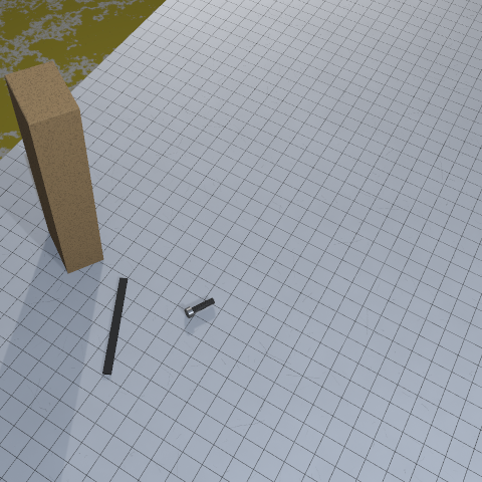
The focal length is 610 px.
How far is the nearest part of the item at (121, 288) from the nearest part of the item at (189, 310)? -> approx. 3 inches
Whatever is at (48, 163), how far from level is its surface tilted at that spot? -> approx. 90 deg
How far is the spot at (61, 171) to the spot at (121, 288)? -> approx. 7 inches
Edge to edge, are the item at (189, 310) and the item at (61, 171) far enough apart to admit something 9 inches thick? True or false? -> false
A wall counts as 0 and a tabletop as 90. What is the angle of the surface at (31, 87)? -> approx. 90 deg
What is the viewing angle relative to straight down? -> approx. 34 deg
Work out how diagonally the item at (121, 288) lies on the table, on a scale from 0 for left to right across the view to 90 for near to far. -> approx. 87 deg
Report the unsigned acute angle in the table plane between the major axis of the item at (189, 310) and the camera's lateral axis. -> approx. 32 deg
